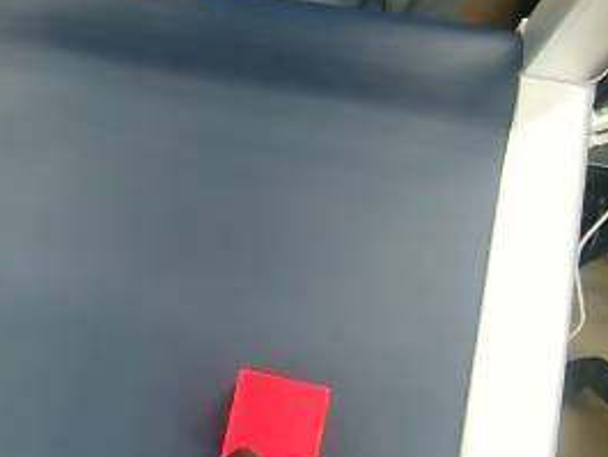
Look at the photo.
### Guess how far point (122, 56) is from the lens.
Looks like 22.3 centimetres.

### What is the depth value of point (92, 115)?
Roughly 21.3 centimetres.

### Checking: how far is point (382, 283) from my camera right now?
20.6 centimetres from the camera.

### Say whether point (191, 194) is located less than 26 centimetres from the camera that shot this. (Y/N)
Y

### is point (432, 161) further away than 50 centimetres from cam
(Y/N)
N

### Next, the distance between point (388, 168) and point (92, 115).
About 11.3 centimetres apart.

